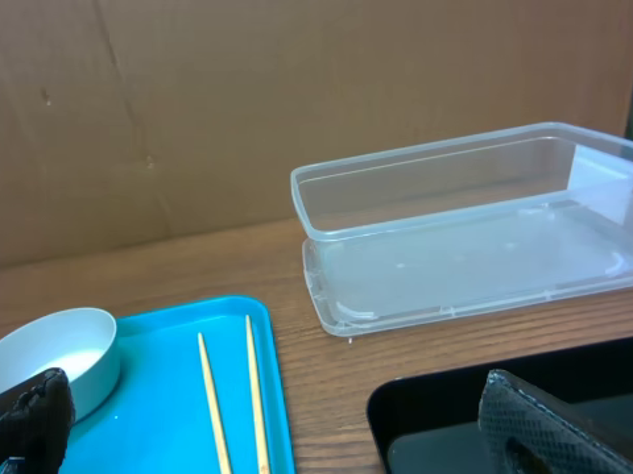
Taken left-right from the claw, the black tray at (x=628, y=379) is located 22.9 cm right.
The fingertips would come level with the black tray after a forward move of 14.1 cm.
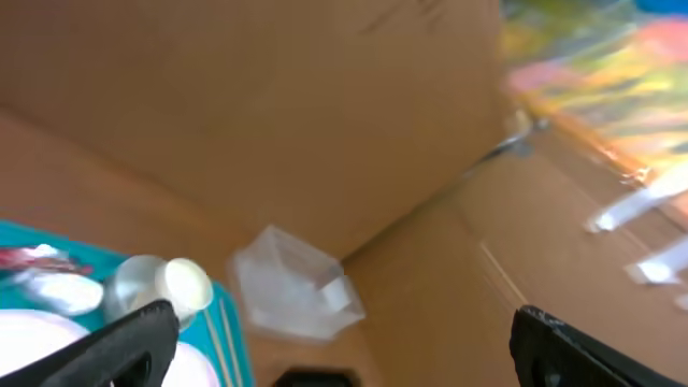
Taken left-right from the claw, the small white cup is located 21.1 cm left.
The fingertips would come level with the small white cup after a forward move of 28.4 cm.
